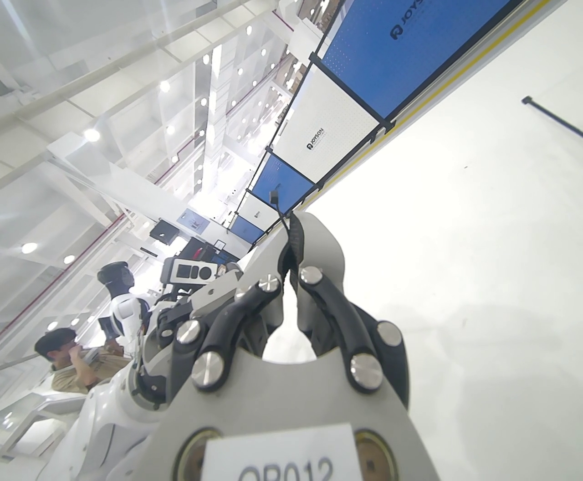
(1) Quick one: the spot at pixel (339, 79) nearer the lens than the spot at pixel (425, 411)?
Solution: no
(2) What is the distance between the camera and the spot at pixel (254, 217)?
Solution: 439 centimetres
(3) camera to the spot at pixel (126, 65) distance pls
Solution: 512 centimetres
